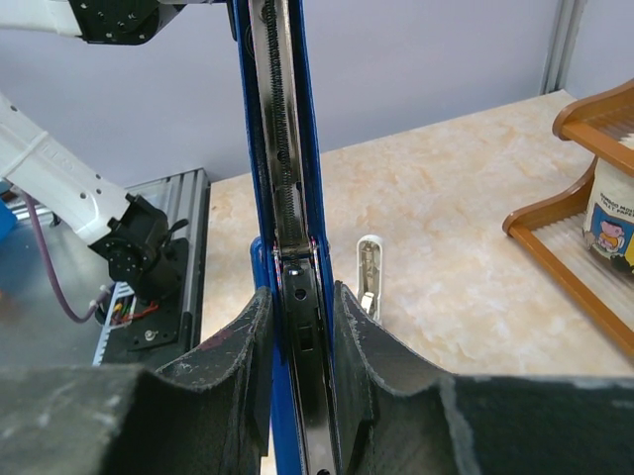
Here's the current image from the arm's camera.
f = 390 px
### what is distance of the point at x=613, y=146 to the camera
Somewhere near 36.8 cm.

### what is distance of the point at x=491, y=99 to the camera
Somewhere near 78.7 cm.

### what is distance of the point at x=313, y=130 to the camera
Somewhere near 13.8 cm.

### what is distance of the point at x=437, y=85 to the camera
Somewhere near 75.0 cm.

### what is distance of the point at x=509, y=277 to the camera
Somewhere near 47.6 cm.

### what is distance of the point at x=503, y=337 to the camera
Somewhere near 42.5 cm.

